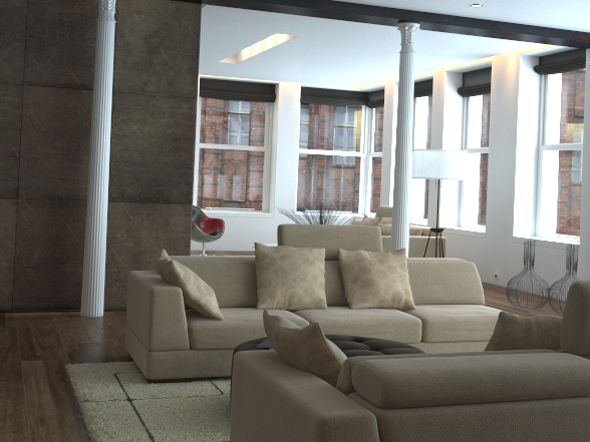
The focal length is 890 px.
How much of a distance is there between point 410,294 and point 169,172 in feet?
10.1

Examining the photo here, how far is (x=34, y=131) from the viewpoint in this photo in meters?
8.04

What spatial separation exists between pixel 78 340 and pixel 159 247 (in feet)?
5.72

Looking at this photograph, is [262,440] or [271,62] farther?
[271,62]

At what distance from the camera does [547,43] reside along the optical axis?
9531 millimetres

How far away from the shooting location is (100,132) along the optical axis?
7917 mm

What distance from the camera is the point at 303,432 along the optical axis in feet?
8.73

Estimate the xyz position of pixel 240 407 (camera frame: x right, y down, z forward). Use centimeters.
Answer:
(-20, 68, 335)

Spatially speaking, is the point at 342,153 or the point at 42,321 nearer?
the point at 42,321

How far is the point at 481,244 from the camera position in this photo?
39.2 ft

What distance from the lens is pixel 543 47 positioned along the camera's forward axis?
10.6 m

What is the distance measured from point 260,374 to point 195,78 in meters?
5.70

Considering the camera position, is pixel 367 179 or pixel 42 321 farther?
pixel 367 179

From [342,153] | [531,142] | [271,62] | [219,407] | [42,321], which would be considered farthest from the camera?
[342,153]

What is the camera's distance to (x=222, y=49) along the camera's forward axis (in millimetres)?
12005

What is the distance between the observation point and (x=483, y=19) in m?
8.88

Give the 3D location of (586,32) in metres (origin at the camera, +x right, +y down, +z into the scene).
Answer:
(3.14, -2.03, 9.28)

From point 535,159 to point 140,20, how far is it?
5498mm

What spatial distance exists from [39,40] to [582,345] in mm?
6268

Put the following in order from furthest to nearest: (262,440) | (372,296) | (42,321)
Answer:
(42,321) > (372,296) > (262,440)

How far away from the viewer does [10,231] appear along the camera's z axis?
26.4 feet

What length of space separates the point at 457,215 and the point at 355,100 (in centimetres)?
409

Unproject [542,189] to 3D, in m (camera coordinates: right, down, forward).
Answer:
(3.15, -0.39, 11.13)
